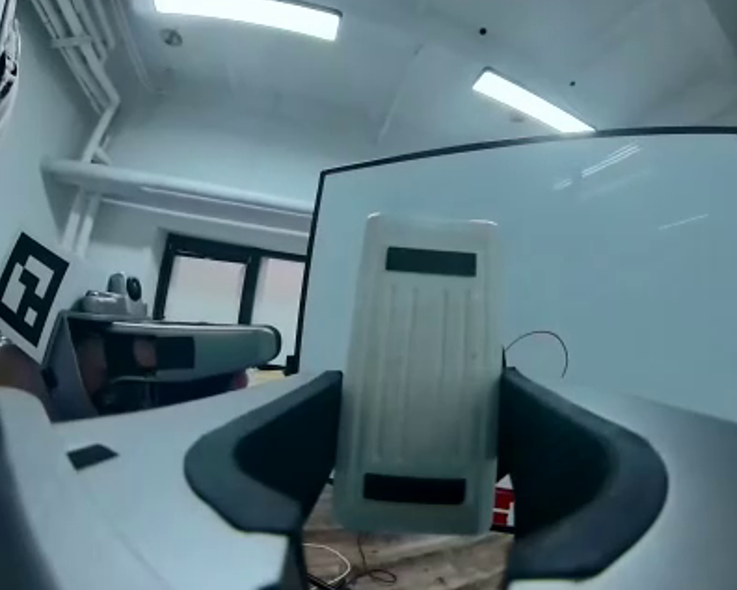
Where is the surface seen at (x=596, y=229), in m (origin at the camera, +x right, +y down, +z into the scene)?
(0.459, -0.116, 0.446)

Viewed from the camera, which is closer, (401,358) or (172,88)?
(401,358)

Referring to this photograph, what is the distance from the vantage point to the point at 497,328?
3.34 inches

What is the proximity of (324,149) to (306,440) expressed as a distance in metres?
2.917

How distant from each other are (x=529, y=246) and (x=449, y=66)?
2.070 meters

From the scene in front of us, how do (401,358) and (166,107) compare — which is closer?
(401,358)

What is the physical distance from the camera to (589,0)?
2.921 ft

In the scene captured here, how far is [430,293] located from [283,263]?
283.7 cm

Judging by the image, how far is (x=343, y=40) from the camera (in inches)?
63.59

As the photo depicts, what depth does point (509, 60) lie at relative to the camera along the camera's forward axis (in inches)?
63.40

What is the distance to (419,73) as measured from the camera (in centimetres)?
181.3

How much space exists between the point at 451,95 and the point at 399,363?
2.680m

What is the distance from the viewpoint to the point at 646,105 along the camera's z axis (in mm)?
1507

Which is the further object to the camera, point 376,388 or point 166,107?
point 166,107

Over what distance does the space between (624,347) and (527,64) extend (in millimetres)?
2509

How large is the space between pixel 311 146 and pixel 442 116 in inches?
52.21

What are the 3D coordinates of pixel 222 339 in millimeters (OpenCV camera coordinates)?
(-86, 28, 165)

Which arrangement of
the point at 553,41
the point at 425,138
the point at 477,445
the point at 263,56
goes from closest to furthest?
1. the point at 477,445
2. the point at 553,41
3. the point at 263,56
4. the point at 425,138

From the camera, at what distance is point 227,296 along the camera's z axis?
2.645 meters

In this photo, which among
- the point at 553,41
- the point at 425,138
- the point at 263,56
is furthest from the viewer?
the point at 425,138

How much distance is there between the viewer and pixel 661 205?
0.368 m

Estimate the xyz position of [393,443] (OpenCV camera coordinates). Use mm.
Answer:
(7, 50, 91)

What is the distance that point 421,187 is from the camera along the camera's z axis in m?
0.658
